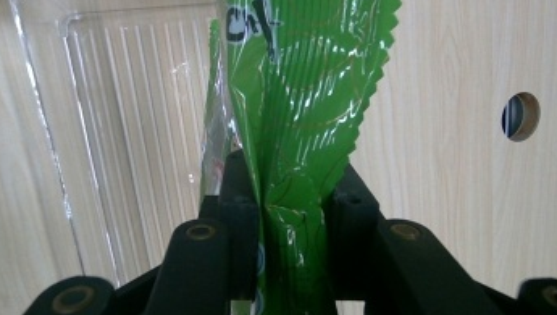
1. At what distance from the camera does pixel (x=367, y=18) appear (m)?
0.074 metres.
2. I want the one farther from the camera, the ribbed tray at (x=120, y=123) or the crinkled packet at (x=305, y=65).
The ribbed tray.
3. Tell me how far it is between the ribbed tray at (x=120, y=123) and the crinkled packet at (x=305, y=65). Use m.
0.214 metres.
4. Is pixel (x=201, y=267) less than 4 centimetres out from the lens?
No.
